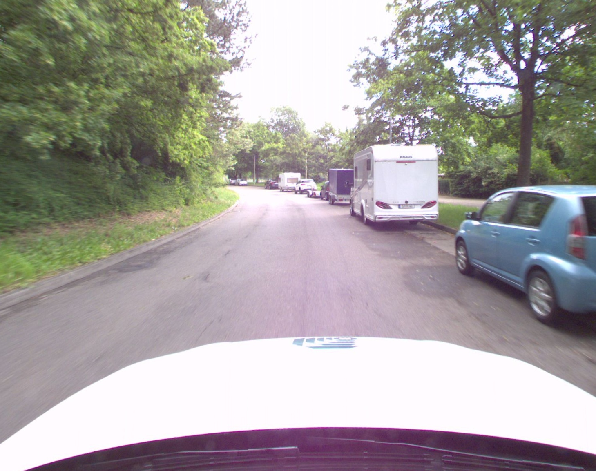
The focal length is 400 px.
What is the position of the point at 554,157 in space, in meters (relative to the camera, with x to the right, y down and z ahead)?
(21.63, -6.49, 31.59)

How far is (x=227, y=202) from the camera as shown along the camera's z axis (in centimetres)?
2500

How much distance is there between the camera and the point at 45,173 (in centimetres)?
974

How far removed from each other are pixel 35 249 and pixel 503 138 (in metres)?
17.7

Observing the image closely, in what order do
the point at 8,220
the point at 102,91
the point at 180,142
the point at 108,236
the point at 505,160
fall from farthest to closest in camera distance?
the point at 505,160 > the point at 180,142 > the point at 108,236 > the point at 8,220 > the point at 102,91

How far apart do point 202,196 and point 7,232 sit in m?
14.9

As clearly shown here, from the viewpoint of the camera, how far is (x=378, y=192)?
1265 cm

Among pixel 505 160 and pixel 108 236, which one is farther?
pixel 505 160

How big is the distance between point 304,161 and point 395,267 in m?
53.7

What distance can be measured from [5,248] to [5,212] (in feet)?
5.25

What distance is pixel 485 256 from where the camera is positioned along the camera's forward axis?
5.82 metres

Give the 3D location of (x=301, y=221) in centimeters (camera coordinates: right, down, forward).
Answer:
(20, -59, 1580)

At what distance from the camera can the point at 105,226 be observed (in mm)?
10614

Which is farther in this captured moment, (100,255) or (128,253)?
(128,253)

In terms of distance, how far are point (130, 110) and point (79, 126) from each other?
472 cm

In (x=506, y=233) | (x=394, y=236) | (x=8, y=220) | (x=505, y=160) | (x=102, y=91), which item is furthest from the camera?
(x=505, y=160)

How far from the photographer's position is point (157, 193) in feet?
49.0

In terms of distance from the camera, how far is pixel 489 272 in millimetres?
5762

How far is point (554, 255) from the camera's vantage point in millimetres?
4155

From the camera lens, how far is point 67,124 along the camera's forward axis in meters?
6.92

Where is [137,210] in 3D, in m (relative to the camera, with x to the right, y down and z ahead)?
(-5.39, -0.91, 13.73)

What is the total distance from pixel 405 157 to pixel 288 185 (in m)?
39.7

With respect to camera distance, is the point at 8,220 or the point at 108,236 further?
the point at 108,236
